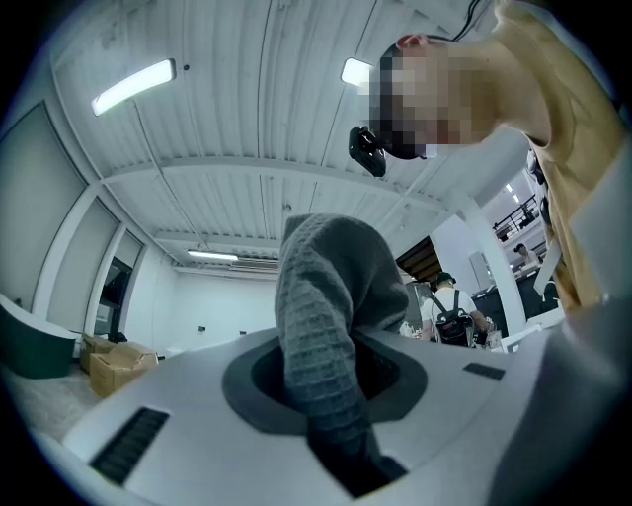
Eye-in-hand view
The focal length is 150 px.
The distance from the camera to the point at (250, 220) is 7.9 feet.
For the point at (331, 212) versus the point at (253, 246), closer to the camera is the point at (331, 212).
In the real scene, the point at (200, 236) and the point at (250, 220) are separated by 3.7 feet, point to point.
